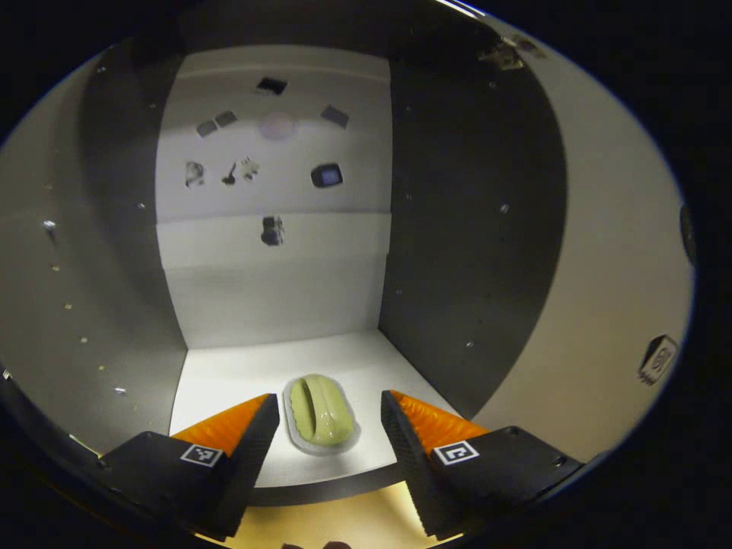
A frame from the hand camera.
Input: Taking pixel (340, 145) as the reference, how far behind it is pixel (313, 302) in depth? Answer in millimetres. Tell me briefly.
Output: Something like 69 millimetres.
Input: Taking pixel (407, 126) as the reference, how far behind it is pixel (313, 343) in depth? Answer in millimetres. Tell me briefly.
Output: Something like 98 millimetres.
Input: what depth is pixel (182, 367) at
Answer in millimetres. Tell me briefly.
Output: 268 millimetres from the camera.
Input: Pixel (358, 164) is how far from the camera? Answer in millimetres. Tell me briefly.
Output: 343 millimetres or so.
